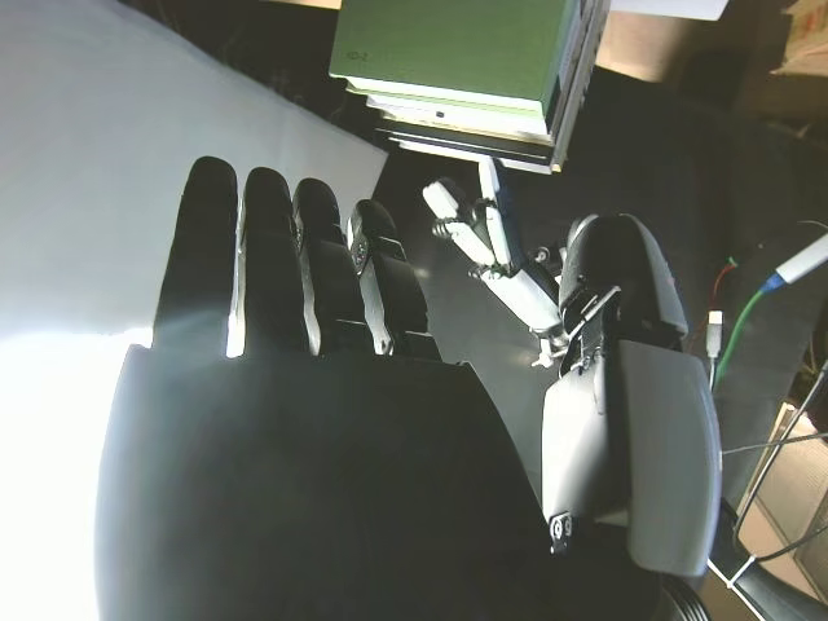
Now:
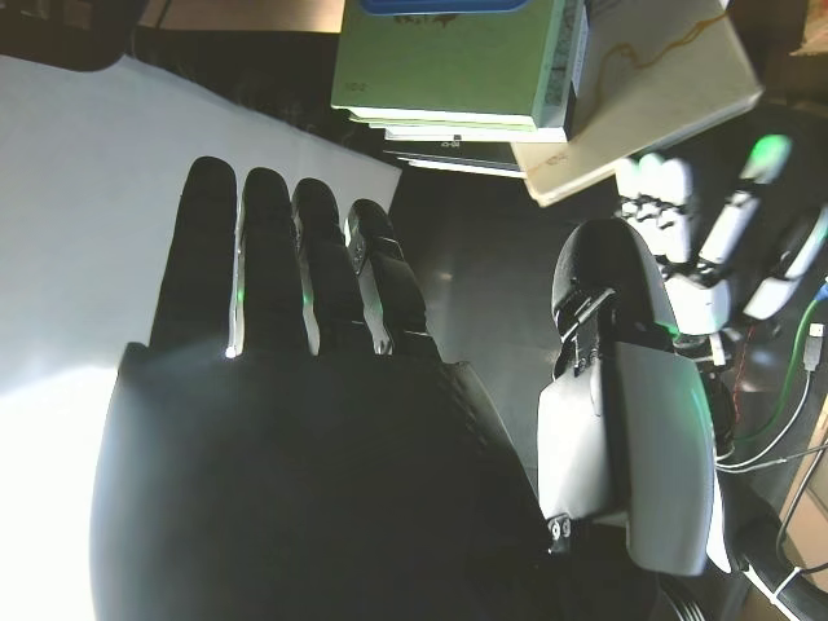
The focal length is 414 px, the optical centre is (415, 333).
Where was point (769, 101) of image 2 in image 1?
[745, 117]
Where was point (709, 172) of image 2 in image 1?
[687, 181]
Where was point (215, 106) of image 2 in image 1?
[199, 65]
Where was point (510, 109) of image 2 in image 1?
[519, 91]
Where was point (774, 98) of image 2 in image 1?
[749, 115]
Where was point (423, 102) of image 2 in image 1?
[428, 77]
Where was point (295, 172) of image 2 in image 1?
[280, 146]
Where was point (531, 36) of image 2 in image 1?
[544, 18]
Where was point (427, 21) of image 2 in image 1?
out of view
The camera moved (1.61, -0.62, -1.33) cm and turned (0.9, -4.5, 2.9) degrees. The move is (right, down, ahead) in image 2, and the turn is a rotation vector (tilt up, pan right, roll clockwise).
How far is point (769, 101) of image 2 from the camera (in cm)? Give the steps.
In image 1: (745, 117)
Lens distortion: too large to triangulate
Depth by eye ≈ 69.9 cm
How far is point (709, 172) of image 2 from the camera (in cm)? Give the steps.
In image 1: (687, 181)
Lens distortion: too large to triangulate
Depth by eye ≈ 72.5 cm
